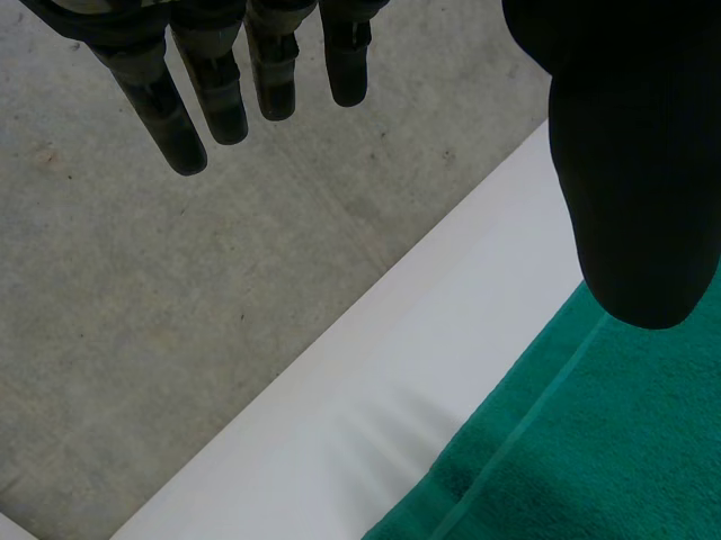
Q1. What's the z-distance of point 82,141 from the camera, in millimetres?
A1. That's 544mm.

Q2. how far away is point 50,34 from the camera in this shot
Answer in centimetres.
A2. About 52.8cm.

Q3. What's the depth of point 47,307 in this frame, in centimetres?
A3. Its depth is about 53.8cm.

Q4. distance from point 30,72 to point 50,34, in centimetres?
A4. Best guess: 5.3cm.

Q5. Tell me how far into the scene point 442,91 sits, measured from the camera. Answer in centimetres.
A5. 72.9cm, roughly.

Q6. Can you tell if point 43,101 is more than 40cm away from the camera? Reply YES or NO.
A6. YES.

